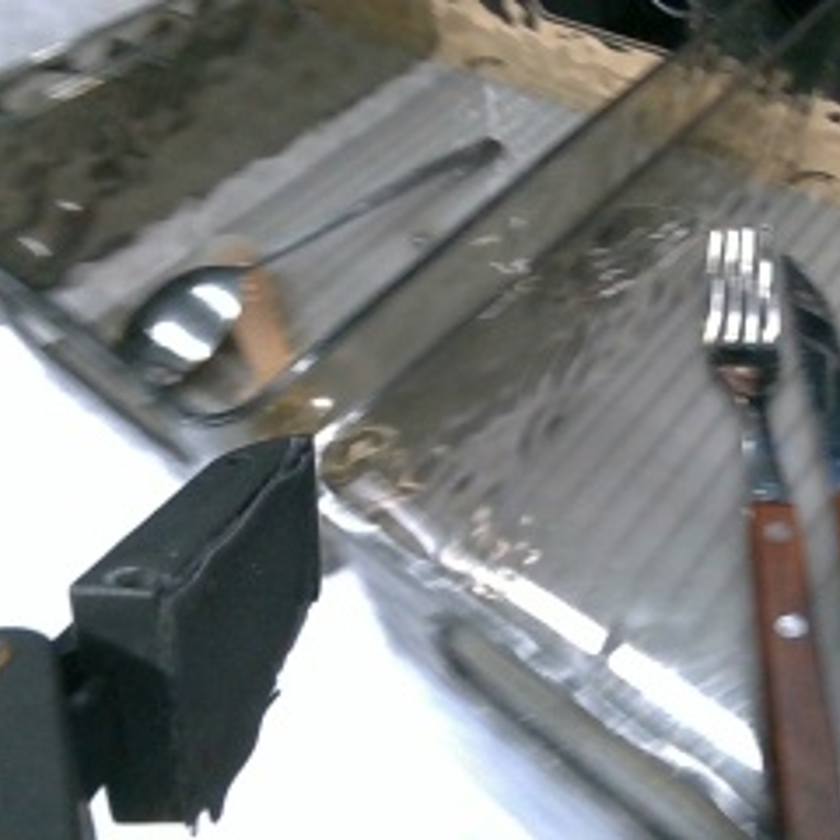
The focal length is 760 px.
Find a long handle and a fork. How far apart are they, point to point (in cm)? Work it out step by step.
Long handle: pixel (799, 726), depth: about 17.7 cm
Fork: pixel (743, 323), depth: about 26.6 cm
Gap in the image plane: about 10.6 cm
Depth gap = 26.6 - 17.7 = 8.9 cm
Total distance = sqrt(gap in the image plane^2 + depth gap^2) = sqrt(10.6^2 + 8.9^2) = 13.8 cm
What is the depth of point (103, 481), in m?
0.240
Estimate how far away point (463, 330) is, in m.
0.167
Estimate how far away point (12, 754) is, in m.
0.051
